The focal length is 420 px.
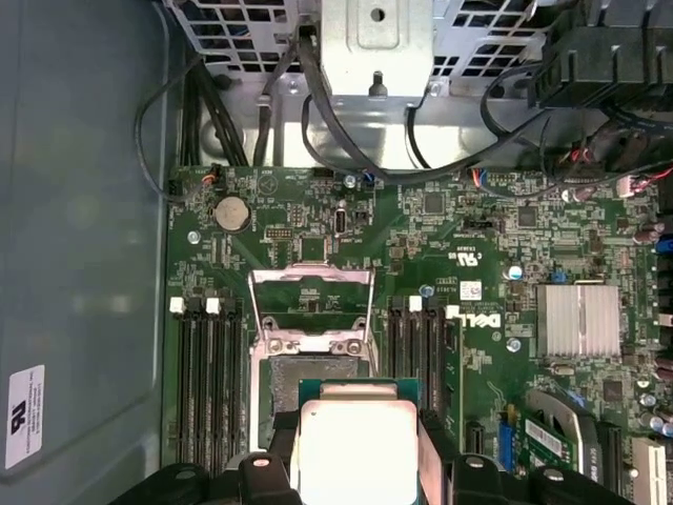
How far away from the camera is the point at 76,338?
16.6 cm

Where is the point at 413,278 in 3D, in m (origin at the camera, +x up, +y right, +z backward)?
(-0.013, 0.048, -0.253)

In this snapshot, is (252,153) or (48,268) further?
(252,153)

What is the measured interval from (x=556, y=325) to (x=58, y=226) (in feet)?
0.831

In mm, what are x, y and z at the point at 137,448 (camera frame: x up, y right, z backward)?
(-104, -107, -224)

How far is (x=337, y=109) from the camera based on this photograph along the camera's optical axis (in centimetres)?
19.2

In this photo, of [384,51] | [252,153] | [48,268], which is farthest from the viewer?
[252,153]

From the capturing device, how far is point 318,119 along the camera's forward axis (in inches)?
10.71

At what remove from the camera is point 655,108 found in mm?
211

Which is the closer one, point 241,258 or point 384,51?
point 384,51

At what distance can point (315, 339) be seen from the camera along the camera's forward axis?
0.242 metres

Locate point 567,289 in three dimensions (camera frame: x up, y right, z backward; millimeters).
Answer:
(-19, 137, -244)

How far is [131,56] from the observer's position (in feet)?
0.684

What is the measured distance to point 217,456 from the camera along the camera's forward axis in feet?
0.800

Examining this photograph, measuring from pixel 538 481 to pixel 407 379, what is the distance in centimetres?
6.2

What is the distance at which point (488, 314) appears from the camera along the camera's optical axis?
25.3 centimetres

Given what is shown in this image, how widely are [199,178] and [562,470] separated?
23.0 centimetres

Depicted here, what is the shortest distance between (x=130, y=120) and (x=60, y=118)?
0.060 m

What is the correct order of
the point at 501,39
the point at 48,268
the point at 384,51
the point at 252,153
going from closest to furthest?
the point at 48,268 < the point at 384,51 < the point at 501,39 < the point at 252,153

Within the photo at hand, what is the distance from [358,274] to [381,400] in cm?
7.0

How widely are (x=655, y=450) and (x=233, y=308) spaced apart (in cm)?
25.7

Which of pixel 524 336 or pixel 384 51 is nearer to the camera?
pixel 384 51

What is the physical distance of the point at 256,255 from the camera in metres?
0.253
